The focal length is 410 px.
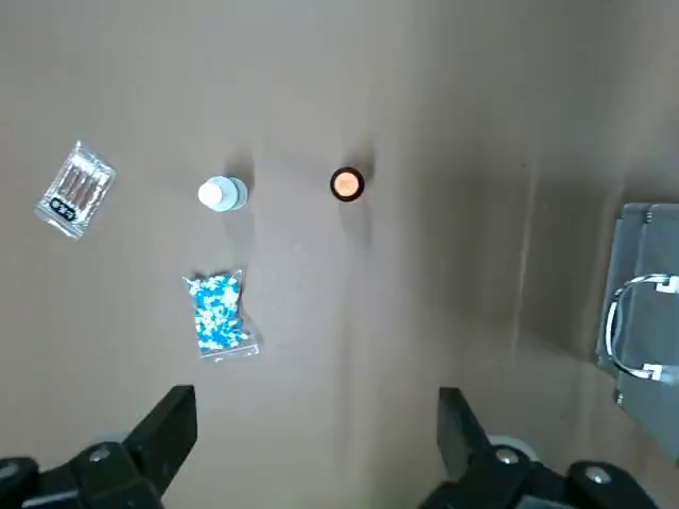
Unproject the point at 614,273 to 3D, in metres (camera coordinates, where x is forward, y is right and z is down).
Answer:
(0.586, 0.393, 0.018)

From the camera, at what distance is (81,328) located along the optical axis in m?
0.646

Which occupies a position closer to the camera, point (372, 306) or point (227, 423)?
point (372, 306)

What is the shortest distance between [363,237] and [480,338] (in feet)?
0.782

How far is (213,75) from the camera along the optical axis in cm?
57.5

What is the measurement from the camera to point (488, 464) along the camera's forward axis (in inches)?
3.67

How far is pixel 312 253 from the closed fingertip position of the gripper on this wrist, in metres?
0.464

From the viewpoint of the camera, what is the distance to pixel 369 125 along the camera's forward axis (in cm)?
58.1

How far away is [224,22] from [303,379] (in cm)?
53.2

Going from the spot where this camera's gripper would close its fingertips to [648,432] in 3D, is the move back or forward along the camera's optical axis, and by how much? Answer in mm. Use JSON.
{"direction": "forward", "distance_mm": 283}

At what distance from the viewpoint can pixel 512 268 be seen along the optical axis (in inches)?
24.00

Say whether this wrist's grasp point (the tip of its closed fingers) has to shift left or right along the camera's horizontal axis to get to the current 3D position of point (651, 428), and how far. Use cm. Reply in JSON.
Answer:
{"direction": "right", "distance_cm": 33.8}

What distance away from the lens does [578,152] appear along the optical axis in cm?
57.8

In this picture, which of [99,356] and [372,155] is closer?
[372,155]

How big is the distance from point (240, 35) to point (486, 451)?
0.612 m

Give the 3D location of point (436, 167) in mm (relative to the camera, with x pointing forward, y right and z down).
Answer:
(588, 136, -134)

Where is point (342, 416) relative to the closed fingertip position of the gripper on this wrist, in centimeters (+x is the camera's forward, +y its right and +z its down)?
(50.2, 1.0, 19.9)

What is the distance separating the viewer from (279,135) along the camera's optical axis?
58.6cm

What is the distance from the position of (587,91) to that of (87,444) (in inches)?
37.15

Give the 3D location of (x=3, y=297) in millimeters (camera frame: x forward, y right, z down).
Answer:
(641, -531, 58)

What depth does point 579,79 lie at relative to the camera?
1.841 feet

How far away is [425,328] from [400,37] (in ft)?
1.369

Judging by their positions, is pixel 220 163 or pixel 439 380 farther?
pixel 439 380

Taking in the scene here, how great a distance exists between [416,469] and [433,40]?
0.652 m

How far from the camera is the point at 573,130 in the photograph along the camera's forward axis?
0.573m
